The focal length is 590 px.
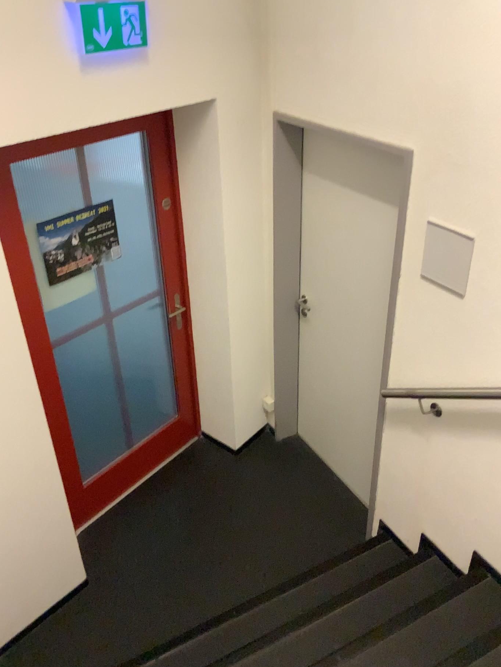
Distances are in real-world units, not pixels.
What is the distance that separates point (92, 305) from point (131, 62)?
120cm

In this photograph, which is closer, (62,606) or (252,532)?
(62,606)

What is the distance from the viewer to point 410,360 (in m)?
2.40

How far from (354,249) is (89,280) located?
1.30 meters

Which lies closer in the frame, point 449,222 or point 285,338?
point 449,222

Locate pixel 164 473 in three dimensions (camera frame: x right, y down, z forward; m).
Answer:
(-0.52, 0.85, 3.57)

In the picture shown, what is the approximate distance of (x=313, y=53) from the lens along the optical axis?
2413 millimetres

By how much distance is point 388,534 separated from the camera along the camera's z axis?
2903 mm

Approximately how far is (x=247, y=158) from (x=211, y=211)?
321mm

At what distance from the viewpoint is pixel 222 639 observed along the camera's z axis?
2.48 meters

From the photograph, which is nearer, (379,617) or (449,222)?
(449,222)

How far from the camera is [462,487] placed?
7.58 ft

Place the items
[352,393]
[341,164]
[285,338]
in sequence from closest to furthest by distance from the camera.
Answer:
1. [341,164]
2. [352,393]
3. [285,338]

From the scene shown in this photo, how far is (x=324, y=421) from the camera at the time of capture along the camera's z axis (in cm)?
347

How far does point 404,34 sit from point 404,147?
37 cm

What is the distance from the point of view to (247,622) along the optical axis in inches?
100

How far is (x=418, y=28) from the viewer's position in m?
1.90

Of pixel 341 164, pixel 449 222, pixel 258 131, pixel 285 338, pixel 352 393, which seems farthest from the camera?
pixel 285 338

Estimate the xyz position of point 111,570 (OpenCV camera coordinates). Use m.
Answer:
(-0.70, 1.20, 2.99)

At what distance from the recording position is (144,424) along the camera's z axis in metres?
3.50

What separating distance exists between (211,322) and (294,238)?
25.8 inches

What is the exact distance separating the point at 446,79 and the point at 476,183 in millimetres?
347

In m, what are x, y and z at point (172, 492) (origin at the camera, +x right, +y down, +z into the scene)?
(-0.45, 0.93, 3.44)
